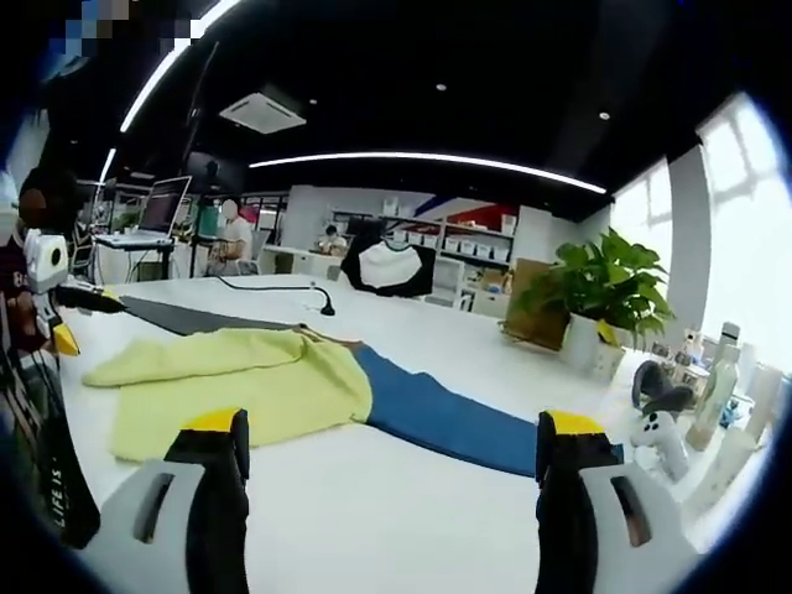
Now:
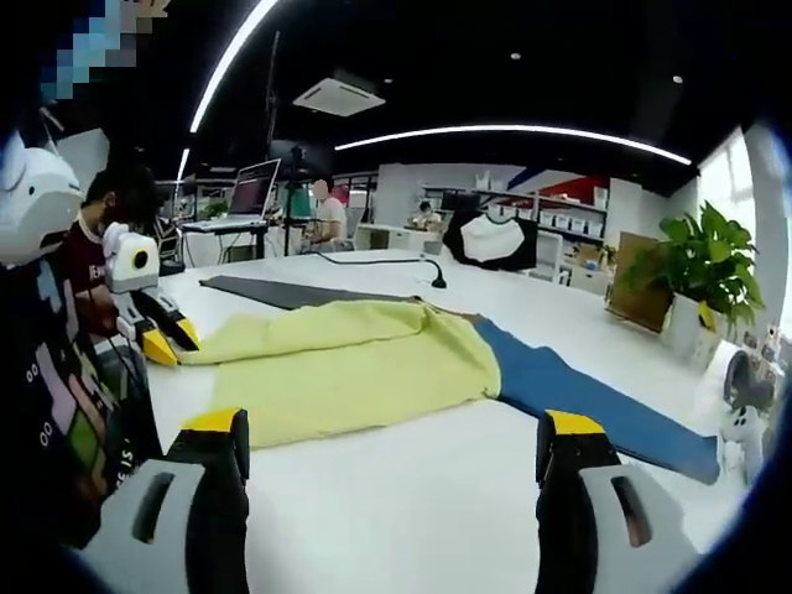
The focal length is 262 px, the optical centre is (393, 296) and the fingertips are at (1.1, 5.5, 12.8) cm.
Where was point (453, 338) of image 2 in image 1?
[328, 366]
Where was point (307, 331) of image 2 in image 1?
[195, 357]
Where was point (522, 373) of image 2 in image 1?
[395, 398]
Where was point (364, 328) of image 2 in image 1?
[247, 355]
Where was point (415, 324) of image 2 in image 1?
[294, 353]
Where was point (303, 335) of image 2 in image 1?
[191, 362]
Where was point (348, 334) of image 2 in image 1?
[232, 361]
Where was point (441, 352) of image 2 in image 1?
[316, 378]
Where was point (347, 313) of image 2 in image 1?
[233, 341]
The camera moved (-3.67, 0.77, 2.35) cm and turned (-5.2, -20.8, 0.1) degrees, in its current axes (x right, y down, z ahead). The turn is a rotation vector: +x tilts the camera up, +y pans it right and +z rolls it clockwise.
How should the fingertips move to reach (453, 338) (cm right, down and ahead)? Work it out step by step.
Same point in image 1: (328, 366)
Lens distortion: too large to triangulate
Estimated depth: about 32.0 cm
Right of the camera: about 7.6 cm
Down from the camera: about 5.3 cm
From the fingertips = (right, down, depth) - fingertips = (7.6, 5.3, 32.0) - (1.1, 5.5, 12.8) = (6.5, -0.2, 19.2) cm
Would the fingertips close on that exact spot? no
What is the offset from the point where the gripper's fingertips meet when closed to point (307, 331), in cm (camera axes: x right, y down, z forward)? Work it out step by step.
Same point in image 1: (195, 357)
Lens distortion: too large to triangulate
Estimated depth: about 30.8 cm
Right of the camera: about -10.5 cm
Down from the camera: about 4.3 cm
From the fingertips = (right, down, depth) - fingertips = (-10.5, 4.3, 30.8) - (1.1, 5.5, 12.8) = (-11.6, -1.2, 18.0) cm
Would the fingertips close on that exact spot? no
